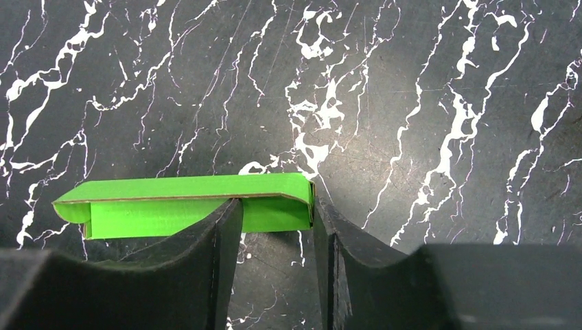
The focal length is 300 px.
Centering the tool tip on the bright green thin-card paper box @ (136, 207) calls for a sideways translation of 7.4 cm left.
